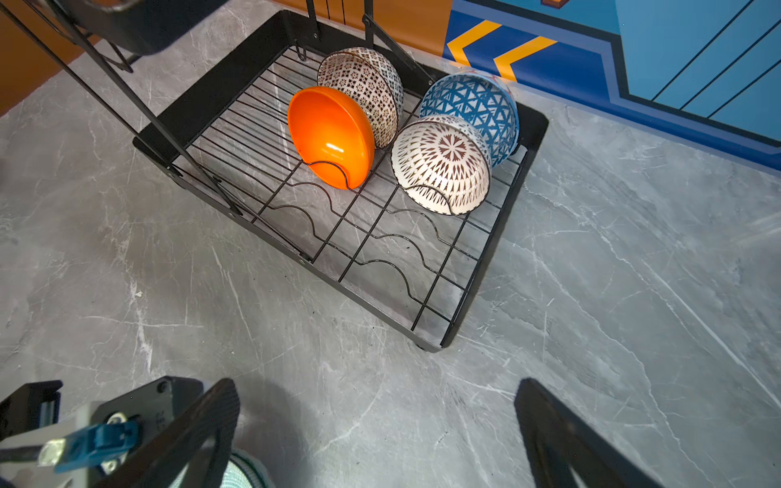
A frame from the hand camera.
How far is it, along the gripper's heading, from the fingertips to the dish rack @ (395, 238)?
(1) 46.9 cm
(2) 179.6 cm
(3) 24.0 cm
(4) 91.8 cm
(3) 24.0 cm
Does the ray from the fingers go within 3.1 cm of the orange bowl @ (332, 135)?
(1) No
(2) Yes
(1) No
Tell me how much farther the gripper must advance to line up with the orange bowl @ (332, 135).
(1) 29.4 cm
(2) 75.1 cm
(3) 47.0 cm
(1) 29.4 cm
Does the end effector need a leftward or rightward shift to align with the dish rack @ (395, 238)?
(1) right
(2) left
(1) right
